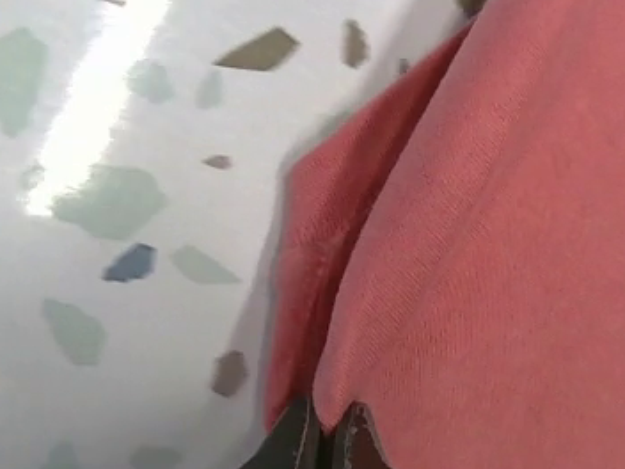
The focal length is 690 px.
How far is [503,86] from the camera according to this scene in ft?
0.486

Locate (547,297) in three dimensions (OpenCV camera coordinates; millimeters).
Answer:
(58, 15, 165)

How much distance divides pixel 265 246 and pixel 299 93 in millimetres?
35

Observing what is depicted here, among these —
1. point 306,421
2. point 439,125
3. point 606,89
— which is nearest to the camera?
point 306,421

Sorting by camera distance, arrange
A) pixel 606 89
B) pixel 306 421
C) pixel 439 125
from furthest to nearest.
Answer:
pixel 606 89 > pixel 439 125 > pixel 306 421

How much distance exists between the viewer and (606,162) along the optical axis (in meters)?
0.169

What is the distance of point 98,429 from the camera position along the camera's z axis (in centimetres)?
14.6

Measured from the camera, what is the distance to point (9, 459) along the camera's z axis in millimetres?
141

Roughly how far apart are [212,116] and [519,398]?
0.321 ft

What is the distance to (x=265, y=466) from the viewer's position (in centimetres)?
10.0

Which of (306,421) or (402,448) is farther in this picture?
(402,448)

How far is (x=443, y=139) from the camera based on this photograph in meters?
0.146

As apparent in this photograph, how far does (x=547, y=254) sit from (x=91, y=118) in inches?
4.23

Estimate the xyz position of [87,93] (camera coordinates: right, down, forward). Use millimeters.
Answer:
(-45, -28, 147)

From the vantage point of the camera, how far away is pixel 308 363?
15.4 cm

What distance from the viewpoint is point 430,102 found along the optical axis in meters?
0.153

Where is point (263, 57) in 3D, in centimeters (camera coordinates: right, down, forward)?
(-1.0, -3.8, 15.7)

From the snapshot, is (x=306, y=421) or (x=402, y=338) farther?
(x=402, y=338)

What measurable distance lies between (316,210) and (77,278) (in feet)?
0.171

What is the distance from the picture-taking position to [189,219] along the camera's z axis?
0.152m

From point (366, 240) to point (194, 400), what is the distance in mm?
52

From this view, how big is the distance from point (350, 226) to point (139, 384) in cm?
5.7

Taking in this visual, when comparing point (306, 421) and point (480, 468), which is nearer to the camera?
point (306, 421)
